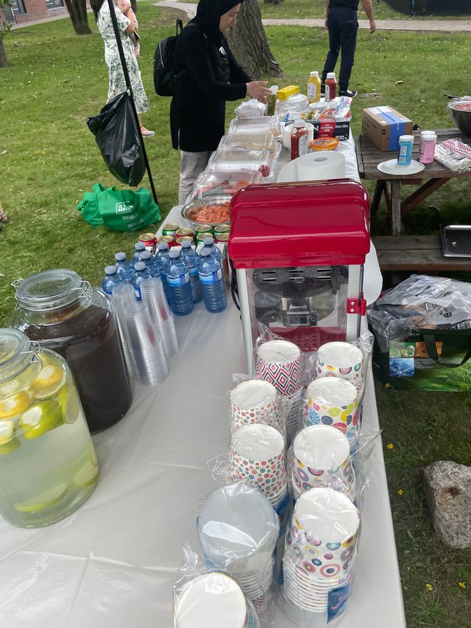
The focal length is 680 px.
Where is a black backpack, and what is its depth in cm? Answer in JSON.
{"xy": [166, 64], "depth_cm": 306.2}
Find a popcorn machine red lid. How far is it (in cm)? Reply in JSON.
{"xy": [299, 225], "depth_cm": 145.7}
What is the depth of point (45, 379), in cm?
128.3
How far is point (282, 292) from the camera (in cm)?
160.2
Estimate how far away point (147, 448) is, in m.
1.525
